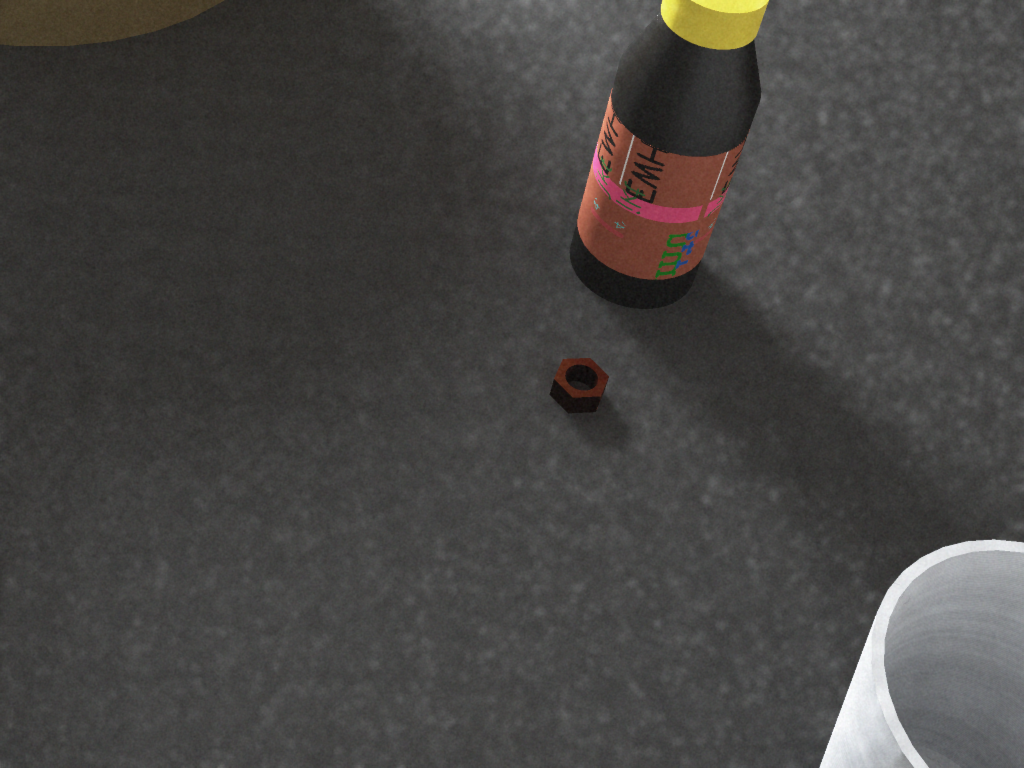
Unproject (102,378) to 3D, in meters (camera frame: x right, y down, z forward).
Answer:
(-0.126, -0.002, 0.446)

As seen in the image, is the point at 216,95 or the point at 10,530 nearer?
the point at 10,530

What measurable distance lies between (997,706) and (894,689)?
0.092 ft

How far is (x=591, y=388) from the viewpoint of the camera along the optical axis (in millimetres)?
474

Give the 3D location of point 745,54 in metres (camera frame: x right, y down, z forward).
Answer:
(0.070, -0.099, 0.433)

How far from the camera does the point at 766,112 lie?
581mm

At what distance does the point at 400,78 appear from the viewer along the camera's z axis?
1.833 feet

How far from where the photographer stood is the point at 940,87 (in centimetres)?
61.0

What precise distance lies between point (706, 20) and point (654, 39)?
0.022 meters

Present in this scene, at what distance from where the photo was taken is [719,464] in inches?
18.22

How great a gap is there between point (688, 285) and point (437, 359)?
96 mm

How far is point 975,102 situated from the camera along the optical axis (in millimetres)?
607

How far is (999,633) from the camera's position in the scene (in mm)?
371

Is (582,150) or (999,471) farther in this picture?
(582,150)

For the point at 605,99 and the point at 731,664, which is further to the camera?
the point at 605,99

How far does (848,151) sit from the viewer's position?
1.881 feet

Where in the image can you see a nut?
[583, 375]
